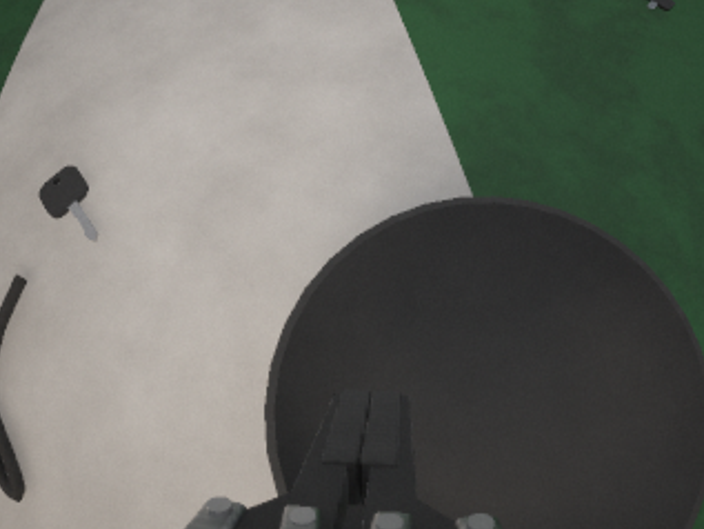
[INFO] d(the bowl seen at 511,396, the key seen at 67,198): 9 in.
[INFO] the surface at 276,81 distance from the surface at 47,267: 6 in.
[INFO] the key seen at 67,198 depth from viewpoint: 8 in.
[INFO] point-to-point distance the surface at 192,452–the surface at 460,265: 5 in.
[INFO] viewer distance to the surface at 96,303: 7 in.
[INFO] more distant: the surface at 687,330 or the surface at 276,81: The surface at 276,81.
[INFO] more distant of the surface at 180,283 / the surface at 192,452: The surface at 180,283.
